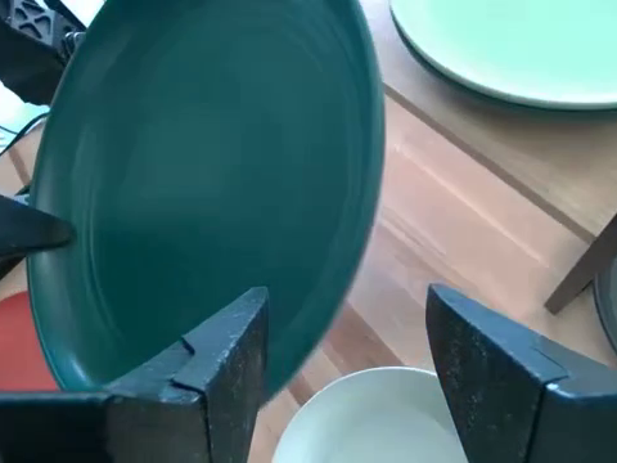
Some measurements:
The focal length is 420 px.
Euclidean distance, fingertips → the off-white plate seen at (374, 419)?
25.3 cm
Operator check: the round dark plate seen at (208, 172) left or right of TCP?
Left
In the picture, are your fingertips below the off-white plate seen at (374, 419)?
No
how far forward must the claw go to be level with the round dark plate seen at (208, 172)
8.4 cm
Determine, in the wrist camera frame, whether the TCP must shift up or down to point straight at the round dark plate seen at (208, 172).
Up
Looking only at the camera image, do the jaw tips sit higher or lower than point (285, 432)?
Higher
